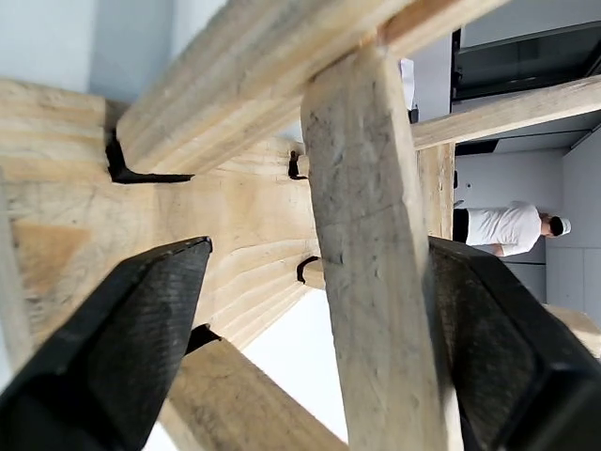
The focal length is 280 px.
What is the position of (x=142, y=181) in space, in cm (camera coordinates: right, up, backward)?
(-7.1, 2.4, -12.5)

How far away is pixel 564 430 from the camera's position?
0.147ft

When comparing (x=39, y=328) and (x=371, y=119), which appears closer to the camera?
(x=371, y=119)

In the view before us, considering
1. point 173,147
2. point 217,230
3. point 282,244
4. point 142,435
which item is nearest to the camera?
point 142,435

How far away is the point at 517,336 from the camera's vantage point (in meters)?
0.051

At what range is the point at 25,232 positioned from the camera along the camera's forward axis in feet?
0.302

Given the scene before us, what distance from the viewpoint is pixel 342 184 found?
0.071 meters

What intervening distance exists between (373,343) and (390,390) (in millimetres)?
12

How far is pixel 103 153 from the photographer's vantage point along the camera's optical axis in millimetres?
112

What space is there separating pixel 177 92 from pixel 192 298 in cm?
6.1

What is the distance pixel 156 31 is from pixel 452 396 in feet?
0.648

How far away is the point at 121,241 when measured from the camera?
0.389 ft

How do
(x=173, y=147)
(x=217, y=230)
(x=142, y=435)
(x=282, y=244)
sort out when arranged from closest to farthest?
(x=142, y=435) → (x=173, y=147) → (x=217, y=230) → (x=282, y=244)

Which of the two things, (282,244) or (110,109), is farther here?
(282,244)

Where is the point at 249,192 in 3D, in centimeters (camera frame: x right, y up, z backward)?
(-3.9, 3.0, -19.4)

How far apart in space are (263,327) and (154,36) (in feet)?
0.647

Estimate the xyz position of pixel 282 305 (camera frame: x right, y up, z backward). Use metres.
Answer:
(-0.021, -0.061, -0.247)

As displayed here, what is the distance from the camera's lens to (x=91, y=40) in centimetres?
11.8

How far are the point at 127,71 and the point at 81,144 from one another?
50 millimetres

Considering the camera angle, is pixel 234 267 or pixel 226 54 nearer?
pixel 226 54

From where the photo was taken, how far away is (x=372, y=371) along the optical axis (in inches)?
2.84

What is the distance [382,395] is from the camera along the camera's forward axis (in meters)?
0.071
